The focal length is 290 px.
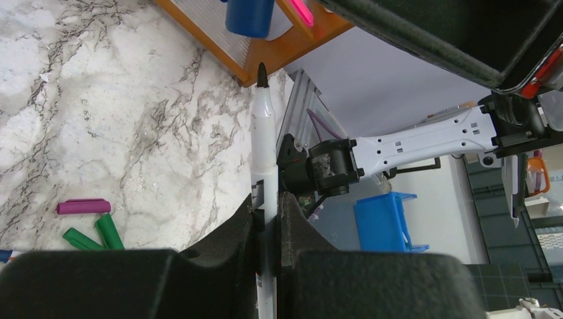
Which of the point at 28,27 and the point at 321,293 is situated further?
the point at 28,27

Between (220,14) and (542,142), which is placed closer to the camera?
(542,142)

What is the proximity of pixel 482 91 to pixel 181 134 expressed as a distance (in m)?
0.70

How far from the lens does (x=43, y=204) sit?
251 millimetres

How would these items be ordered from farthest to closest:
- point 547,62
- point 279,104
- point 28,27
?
point 279,104, point 28,27, point 547,62

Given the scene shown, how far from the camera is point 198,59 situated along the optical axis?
449mm

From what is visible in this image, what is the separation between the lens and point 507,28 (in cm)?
8.1

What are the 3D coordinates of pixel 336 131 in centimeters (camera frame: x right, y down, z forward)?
(14.7, -8.7, 80.5)

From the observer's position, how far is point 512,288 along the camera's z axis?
171.8 cm

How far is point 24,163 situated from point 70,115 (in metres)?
0.06

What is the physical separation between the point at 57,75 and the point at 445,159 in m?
2.87

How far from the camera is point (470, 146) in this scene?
40.3cm

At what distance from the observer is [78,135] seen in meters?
0.29

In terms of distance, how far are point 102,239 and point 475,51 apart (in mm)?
323

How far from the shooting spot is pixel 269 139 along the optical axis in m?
0.09

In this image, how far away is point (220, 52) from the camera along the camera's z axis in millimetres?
461

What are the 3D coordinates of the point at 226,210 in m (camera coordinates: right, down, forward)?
(-0.084, 0.068, 0.415)
